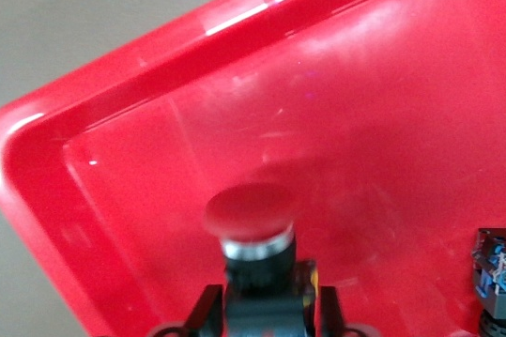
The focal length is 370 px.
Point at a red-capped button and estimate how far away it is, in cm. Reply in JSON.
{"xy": [250, 211], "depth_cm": 14.0}
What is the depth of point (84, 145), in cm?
20.2
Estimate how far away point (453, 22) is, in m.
0.17
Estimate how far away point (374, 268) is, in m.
0.21
